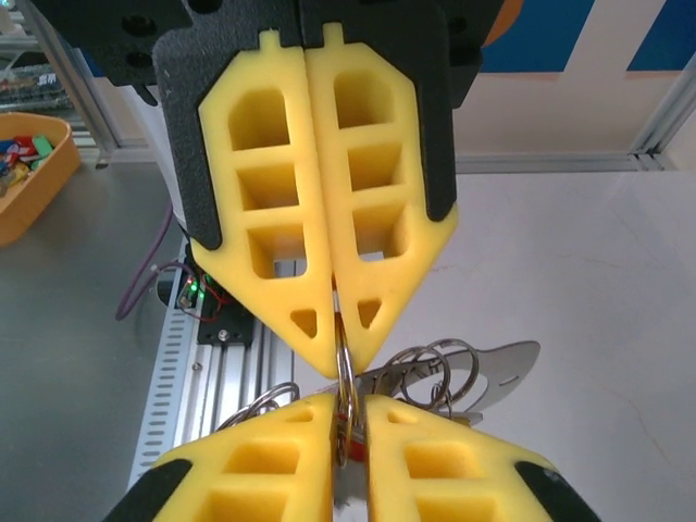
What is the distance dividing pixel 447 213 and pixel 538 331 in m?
0.55

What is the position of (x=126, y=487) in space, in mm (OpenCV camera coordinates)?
(-234, 242, 451)

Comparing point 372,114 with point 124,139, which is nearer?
point 372,114

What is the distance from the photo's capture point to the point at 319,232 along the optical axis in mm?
78

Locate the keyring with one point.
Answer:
(343,359)

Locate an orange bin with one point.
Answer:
[33, 174]

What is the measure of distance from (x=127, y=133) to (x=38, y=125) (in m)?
0.14

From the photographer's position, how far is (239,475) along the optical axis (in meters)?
0.06

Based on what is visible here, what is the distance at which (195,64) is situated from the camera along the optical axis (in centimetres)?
7.3

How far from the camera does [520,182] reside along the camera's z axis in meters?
0.73

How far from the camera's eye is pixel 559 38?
0.66 m

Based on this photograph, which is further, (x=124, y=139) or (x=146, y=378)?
(x=124, y=139)

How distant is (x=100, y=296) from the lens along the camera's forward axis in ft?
1.92

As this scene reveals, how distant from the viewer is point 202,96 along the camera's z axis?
2.90 inches

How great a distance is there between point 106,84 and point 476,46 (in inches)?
29.44

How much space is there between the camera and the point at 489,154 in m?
0.83

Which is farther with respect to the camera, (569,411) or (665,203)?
(665,203)

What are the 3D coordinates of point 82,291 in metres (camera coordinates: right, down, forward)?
(-0.367, 0.043, 0.589)

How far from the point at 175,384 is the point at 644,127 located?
3.019 ft
